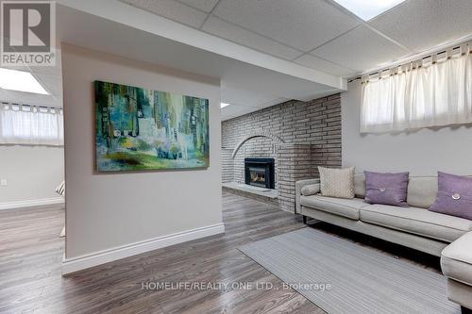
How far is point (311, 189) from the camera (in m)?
3.14
